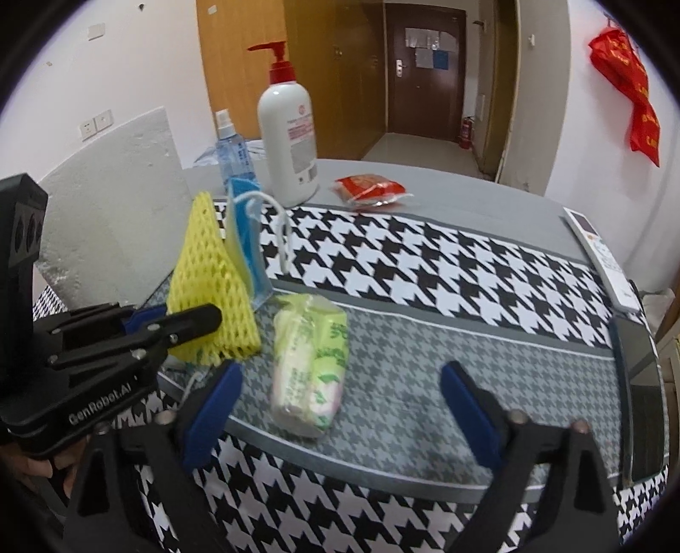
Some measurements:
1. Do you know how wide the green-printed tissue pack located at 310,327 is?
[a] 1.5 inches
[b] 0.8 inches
[a]
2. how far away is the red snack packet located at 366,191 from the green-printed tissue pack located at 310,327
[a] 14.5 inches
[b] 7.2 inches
[b]
